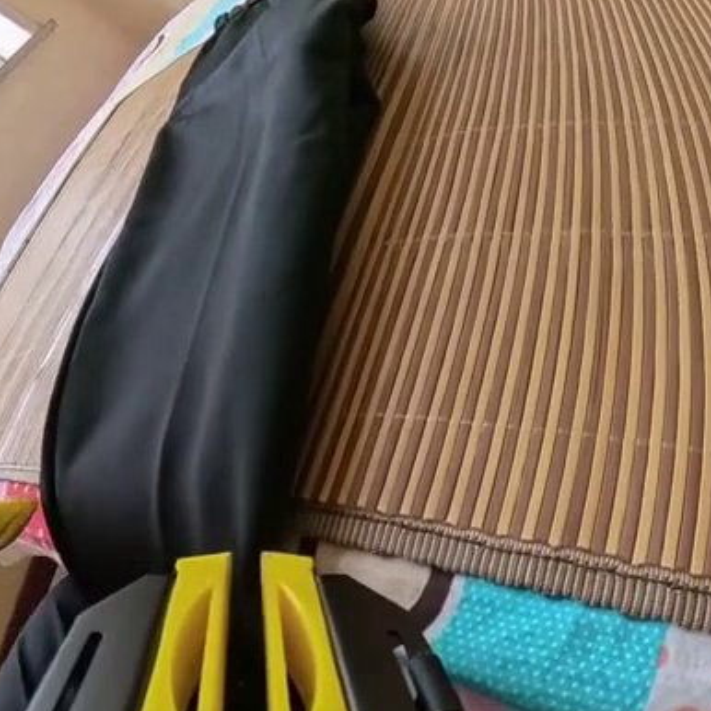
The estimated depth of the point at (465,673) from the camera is 124 mm.
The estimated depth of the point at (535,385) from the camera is 173 mm.
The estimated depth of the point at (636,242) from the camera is 195 mm.
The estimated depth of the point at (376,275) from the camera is 240 mm.
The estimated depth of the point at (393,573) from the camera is 156 mm.
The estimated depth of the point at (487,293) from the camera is 207 mm.
